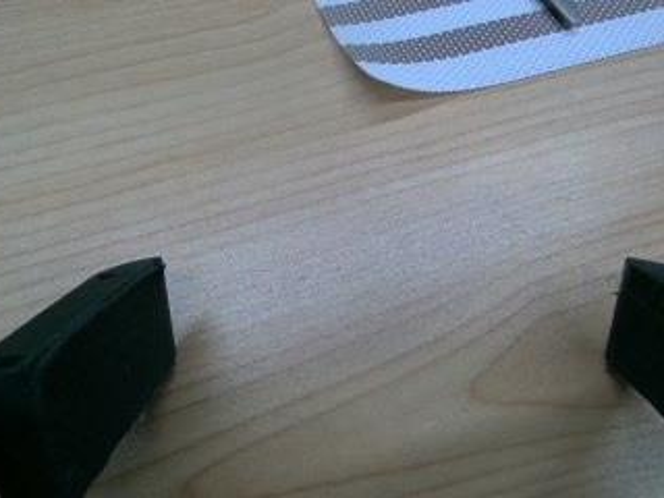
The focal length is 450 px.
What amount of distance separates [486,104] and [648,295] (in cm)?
7.5

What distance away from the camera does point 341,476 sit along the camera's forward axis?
8.8 centimetres

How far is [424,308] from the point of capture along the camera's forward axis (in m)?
0.103

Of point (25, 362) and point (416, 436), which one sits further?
point (416, 436)

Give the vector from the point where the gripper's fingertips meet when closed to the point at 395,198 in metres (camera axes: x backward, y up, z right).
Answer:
(-0.003, 0.021, 0.003)

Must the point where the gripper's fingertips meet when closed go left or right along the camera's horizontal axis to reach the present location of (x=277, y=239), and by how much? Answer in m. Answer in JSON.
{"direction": "left", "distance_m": 0.026}

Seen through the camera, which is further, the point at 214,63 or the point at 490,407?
the point at 214,63

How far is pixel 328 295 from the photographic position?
0.105 metres

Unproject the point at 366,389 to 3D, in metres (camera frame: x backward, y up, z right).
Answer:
(-0.095, -0.030, 0.007)

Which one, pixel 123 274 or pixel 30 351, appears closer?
pixel 30 351

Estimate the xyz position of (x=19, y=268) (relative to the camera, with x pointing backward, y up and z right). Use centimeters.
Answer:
(-11.0, -0.5, -7.5)

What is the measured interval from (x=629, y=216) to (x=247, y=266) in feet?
0.319

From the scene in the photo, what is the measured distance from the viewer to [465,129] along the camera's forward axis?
0.125 meters

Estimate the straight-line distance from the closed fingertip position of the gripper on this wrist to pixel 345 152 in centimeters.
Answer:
3.6

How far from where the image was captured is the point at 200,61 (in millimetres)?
139

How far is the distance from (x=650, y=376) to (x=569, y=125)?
7.8 centimetres

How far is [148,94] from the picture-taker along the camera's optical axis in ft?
0.437

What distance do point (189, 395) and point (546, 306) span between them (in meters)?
0.082

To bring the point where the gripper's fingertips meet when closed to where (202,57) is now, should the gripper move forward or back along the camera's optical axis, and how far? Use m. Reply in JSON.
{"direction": "forward", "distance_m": 0.026}

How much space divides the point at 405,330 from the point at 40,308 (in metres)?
0.084

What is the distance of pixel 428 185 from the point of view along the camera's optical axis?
11.8 cm

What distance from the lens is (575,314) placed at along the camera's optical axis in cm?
10.2

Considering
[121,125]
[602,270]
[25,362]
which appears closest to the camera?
[25,362]

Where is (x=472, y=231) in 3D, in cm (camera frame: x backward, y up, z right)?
(-11.2, 0.4, 3.5)

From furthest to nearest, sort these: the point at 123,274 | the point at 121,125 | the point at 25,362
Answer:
the point at 121,125, the point at 123,274, the point at 25,362

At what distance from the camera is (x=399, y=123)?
12.7 centimetres
